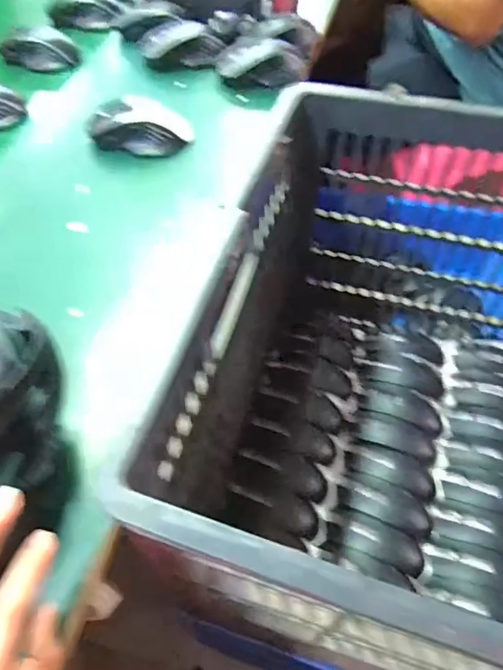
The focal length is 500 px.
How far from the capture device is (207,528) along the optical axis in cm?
27.0

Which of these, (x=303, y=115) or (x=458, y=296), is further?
(x=458, y=296)

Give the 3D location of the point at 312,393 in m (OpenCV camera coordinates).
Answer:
(0.082, 0.080, 0.681)

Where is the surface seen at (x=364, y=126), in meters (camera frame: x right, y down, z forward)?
(0.116, -0.214, 0.540)

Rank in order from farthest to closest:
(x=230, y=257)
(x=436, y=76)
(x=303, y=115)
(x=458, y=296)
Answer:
(x=458, y=296), (x=436, y=76), (x=303, y=115), (x=230, y=257)

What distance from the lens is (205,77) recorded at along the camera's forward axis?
0.68m

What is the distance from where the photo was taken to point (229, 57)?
0.67 meters

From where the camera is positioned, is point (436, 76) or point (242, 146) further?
point (436, 76)

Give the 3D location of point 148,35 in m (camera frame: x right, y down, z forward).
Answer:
(-0.145, -0.416, 0.717)

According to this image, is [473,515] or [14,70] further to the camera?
[14,70]

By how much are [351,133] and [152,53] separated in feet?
1.07

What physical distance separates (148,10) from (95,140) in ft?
1.00

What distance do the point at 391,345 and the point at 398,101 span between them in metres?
0.34

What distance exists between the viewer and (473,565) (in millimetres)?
565

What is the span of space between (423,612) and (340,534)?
0.36 meters

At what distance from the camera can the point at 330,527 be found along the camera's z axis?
1.970 feet

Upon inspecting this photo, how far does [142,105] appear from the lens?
0.59m

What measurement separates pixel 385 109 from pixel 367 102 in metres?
0.02

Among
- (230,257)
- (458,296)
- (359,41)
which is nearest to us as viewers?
(230,257)

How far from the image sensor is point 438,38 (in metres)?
0.97

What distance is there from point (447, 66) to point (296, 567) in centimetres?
101.8

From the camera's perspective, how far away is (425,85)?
3.332 feet

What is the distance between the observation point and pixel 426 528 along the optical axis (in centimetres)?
59.4
